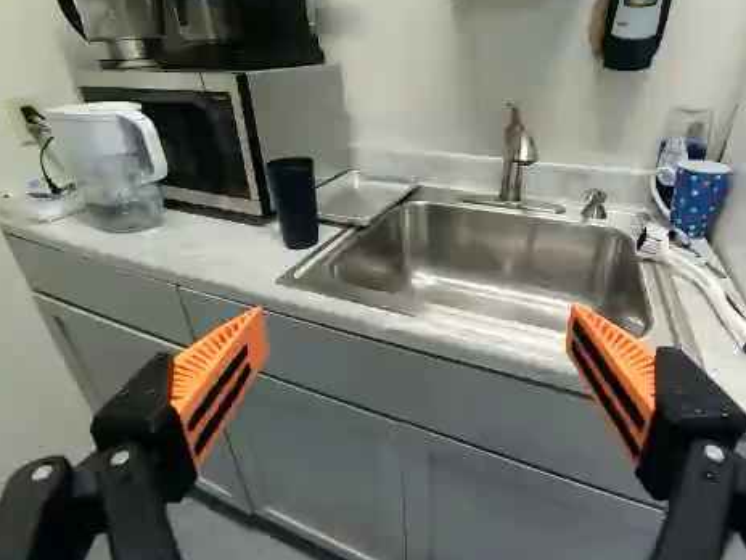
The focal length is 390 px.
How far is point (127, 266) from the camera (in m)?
0.77
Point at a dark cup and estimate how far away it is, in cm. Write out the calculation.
Position in the image: (293, 203)
Edges: (289, 158), (297, 248)
Apparent span = √((297 - 289)² + (248 - 158)²) = 90 px
Physical span ≈ 17.7 cm
Depth = focal length · physical span / apparent span = 390 · 17.7 / 90 = 76.7 cm
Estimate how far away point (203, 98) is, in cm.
78.0
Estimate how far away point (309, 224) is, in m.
0.77
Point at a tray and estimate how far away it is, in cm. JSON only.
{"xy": [364, 200], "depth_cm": 101.3}
